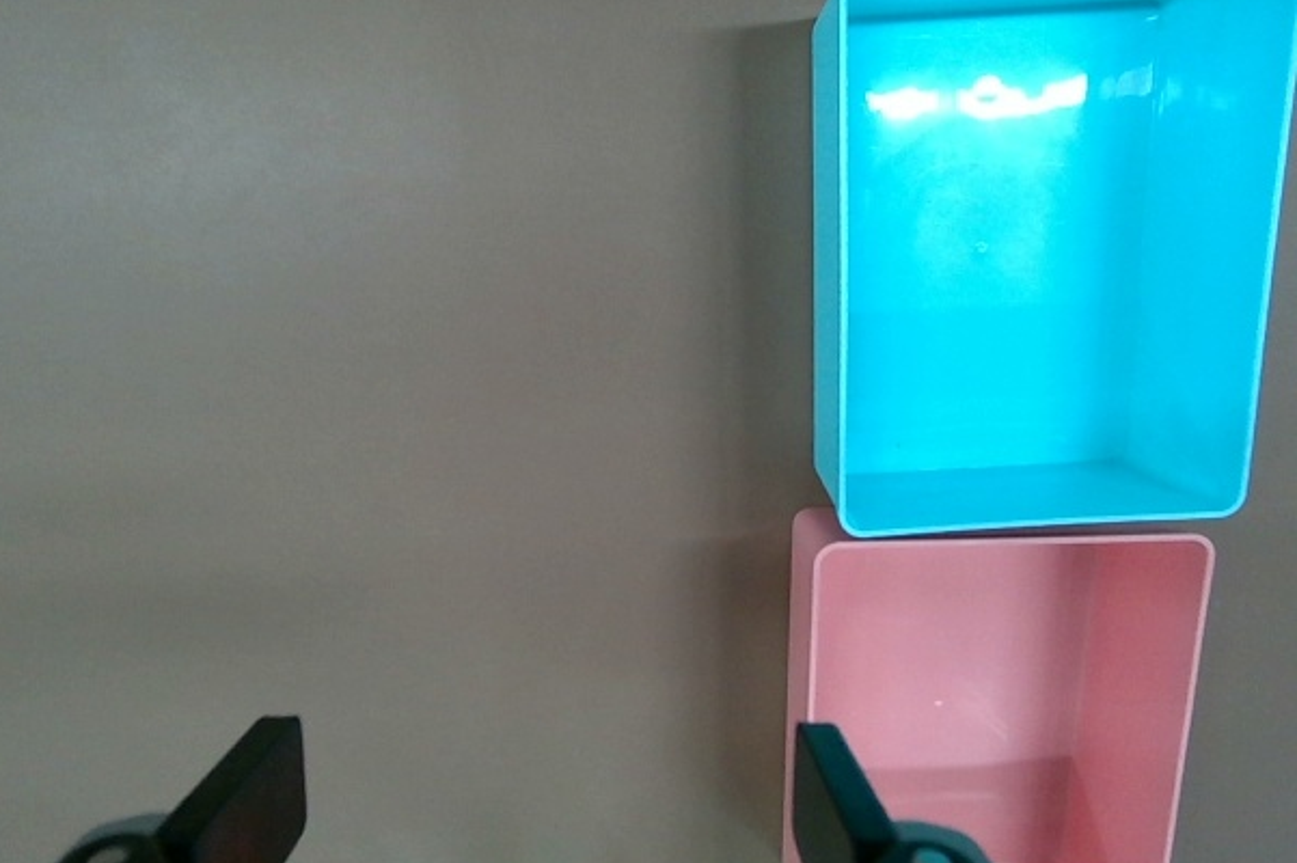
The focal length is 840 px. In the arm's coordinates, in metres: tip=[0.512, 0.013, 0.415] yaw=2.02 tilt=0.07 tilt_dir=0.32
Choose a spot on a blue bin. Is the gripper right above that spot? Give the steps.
Blue bin: pixel (831, 305)
Spot straight below the gripper: (594, 423)
Offset right in the image ≈ 0.132 m
Offset up in the image ≈ 0.073 m
Image right, in the arm's axes = (cos(yaw), sin(yaw)) = (cos(2.02), sin(2.02)) = (-0.434, 0.901)
Image up, in the arm's axes = (-sin(yaw), cos(yaw)) = (-0.901, -0.434)
Move = offset right · image right + offset up · image up = 0.132 · (-0.434, 0.901) + 0.073 · (-0.901, -0.434) = (-0.123, 0.087) m
New position = tip + move = (0.512, 0.013) + (-0.123, 0.087) = (0.389, 0.100) m
Length of the move = √((-0.123)² + 0.087²) = 0.151 m
Lined up (within 0.02 m)? 0.151 ≥ 0.02, so no
